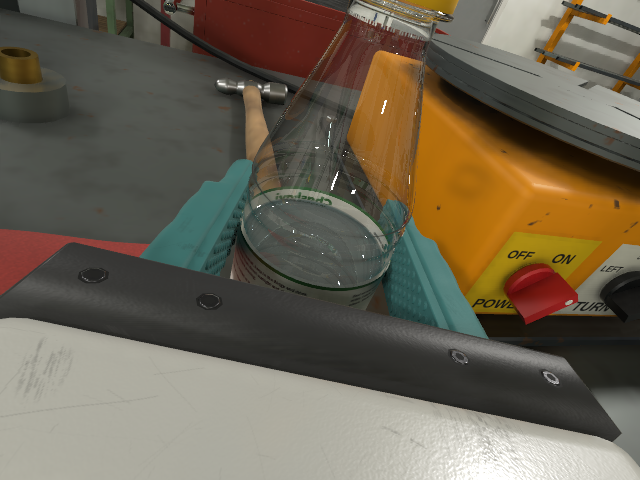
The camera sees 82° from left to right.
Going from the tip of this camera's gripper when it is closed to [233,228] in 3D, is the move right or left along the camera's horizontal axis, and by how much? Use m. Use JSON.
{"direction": "left", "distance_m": 0.032}

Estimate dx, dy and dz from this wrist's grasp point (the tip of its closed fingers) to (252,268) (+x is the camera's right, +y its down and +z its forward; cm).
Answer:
(-2.4, 2.9, -4.8)

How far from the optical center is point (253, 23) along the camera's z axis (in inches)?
29.66

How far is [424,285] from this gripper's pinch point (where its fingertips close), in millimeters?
82

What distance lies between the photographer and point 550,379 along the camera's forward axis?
0.247ft

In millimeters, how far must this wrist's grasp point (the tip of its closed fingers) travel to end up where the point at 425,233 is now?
148

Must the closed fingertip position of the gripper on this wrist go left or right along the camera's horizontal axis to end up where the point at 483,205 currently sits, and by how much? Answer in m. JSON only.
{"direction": "right", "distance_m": 0.110}

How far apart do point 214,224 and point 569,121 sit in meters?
0.242

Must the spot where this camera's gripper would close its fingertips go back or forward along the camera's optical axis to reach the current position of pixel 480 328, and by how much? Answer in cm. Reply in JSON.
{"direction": "back", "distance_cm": 8.0}

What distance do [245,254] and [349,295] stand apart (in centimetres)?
4.2

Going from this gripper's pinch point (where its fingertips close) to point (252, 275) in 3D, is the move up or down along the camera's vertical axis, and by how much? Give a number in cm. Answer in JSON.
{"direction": "down", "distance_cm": 3.2}

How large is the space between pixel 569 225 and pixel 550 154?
0.225 ft

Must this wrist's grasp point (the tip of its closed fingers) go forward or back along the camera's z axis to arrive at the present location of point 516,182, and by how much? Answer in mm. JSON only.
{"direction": "forward", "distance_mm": 36}

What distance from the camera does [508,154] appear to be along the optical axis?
247mm

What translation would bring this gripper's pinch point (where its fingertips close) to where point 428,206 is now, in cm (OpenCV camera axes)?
(9.0, -0.9, 11.7)

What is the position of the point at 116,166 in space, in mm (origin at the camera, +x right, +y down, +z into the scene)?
(-187, -68, 336)

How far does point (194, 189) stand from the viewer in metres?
0.342

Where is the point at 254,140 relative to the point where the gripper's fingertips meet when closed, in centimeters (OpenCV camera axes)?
(-7.1, -9.0, 21.6)

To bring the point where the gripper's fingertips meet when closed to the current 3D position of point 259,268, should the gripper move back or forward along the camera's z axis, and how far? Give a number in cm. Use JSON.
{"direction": "back", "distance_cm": 5.1}
